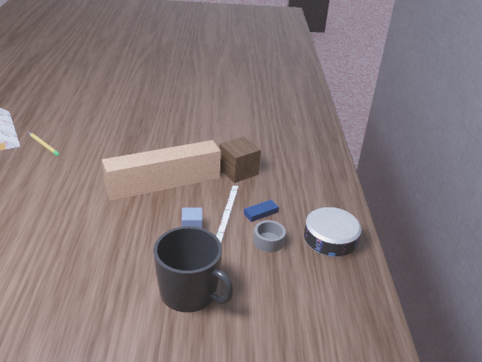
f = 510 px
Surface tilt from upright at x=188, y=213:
90°
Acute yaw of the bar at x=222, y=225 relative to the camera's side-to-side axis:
80°
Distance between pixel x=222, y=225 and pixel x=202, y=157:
13.8 centimeters
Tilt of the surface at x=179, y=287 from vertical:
3°
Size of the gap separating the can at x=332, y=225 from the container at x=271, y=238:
3.2 centimeters
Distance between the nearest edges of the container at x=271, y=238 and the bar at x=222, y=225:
4.7 centimeters
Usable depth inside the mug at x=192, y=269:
7.5 centimeters
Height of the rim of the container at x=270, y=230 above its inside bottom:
2.1 centimeters
